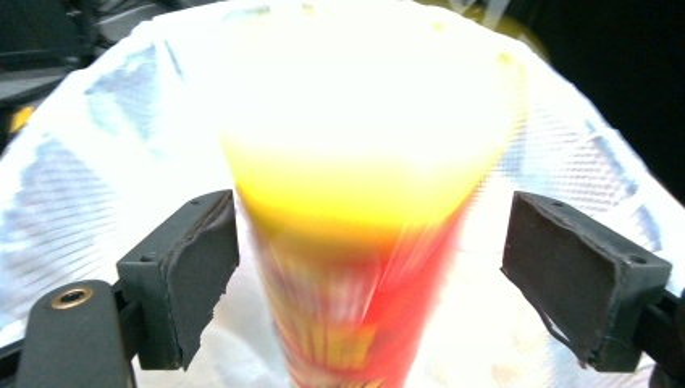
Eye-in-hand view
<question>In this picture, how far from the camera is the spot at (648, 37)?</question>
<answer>Around 56.0 cm.</answer>
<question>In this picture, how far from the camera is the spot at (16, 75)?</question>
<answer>Around 128.6 cm.</answer>
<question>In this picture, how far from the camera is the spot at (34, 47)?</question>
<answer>Around 125.1 cm.</answer>
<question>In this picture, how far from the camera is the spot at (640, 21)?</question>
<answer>Around 56.9 cm.</answer>
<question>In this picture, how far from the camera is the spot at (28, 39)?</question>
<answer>Around 122.8 cm.</answer>
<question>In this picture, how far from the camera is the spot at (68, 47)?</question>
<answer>Around 130.1 cm.</answer>
